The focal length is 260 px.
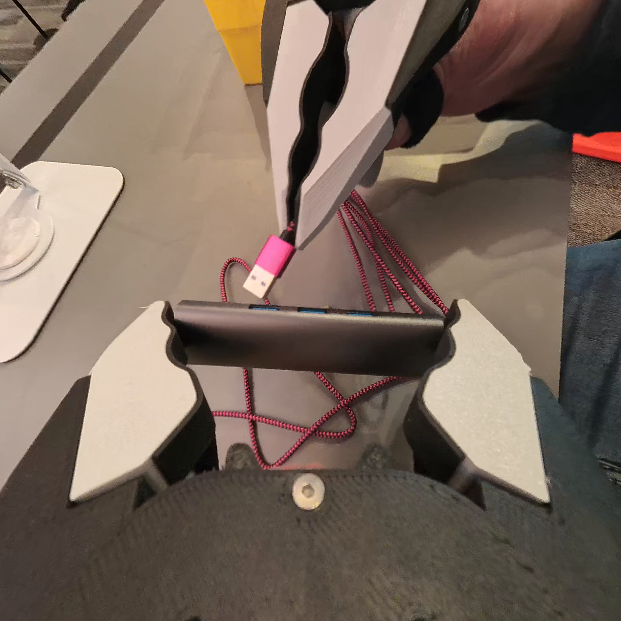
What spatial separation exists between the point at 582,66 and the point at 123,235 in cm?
37.5

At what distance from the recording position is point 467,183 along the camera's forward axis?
21.9cm

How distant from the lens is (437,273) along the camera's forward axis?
0.198 metres

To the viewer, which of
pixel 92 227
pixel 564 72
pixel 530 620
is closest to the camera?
pixel 530 620

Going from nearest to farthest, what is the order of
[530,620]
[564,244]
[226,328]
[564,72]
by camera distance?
[530,620], [226,328], [564,72], [564,244]

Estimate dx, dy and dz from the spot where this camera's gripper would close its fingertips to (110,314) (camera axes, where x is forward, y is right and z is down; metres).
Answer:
(0.093, -0.181, 0.014)

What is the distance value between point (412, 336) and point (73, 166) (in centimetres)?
42.6

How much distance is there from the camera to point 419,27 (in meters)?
0.092

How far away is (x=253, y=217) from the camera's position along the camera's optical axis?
0.805 feet

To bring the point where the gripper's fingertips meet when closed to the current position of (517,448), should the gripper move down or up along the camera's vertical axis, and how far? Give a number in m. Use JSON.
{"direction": "down", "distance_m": 0.042}

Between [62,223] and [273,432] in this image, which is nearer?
[273,432]

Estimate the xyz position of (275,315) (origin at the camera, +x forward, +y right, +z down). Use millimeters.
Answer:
(105, -14, 2)

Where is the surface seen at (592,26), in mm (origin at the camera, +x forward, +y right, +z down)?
(142, 153, -155)

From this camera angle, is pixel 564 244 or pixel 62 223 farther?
pixel 62 223

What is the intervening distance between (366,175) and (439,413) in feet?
0.396

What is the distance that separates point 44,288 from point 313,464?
301mm

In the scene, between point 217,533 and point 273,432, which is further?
point 273,432

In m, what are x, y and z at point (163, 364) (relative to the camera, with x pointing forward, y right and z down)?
(0.082, -0.046, 0.017)

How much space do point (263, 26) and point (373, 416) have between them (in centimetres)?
21.8

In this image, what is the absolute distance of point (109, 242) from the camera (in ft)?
0.871

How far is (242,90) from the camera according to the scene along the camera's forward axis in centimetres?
31.2

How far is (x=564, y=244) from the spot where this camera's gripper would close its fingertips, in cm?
19.3

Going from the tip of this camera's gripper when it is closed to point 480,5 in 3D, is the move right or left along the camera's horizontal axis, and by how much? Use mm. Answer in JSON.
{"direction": "right", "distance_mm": 76}

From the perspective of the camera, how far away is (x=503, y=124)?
233mm

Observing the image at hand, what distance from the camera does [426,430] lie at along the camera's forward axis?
0.065 m

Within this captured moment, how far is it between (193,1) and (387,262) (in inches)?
21.35

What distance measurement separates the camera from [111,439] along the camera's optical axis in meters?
0.061
